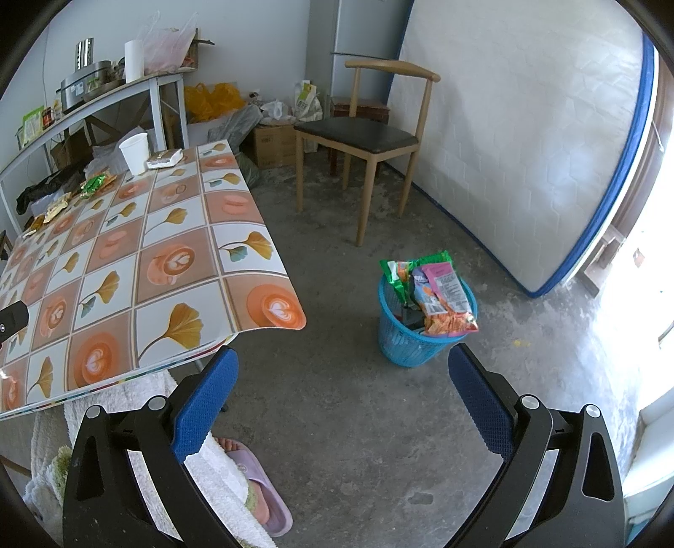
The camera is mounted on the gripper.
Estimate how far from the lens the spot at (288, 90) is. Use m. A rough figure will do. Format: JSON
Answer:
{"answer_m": 1.73}
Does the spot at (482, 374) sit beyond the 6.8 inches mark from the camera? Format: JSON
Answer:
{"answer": false}
